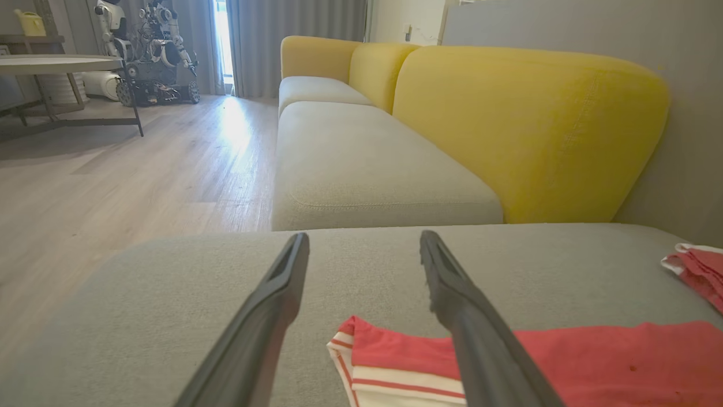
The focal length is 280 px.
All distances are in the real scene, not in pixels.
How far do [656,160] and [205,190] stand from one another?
1569mm

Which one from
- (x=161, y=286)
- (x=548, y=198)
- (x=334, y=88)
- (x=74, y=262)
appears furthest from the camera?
(x=334, y=88)

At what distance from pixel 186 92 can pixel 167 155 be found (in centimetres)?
149.8

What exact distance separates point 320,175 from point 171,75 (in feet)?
9.387

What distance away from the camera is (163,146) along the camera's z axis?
169.5 cm

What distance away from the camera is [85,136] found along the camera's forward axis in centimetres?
170.5

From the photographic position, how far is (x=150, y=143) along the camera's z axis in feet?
5.652

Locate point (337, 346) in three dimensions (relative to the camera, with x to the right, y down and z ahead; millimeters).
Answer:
(-21, 124, 240)

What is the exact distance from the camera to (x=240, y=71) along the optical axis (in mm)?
3193

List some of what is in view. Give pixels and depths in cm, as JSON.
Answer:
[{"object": "yellow-backed sofa", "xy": [530, 123], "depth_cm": 68.2}, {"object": "garment", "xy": [599, 365], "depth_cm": 24.1}]

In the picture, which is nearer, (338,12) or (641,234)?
(641,234)

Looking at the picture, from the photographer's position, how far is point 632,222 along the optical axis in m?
0.722

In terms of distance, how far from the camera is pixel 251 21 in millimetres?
3016

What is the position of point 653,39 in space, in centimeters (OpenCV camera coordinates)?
(73.1, -41.3, 67.3)

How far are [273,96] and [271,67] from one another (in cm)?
30.8

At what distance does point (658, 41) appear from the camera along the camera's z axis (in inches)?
26.10

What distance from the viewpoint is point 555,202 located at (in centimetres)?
67.6

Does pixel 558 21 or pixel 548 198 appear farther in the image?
pixel 558 21
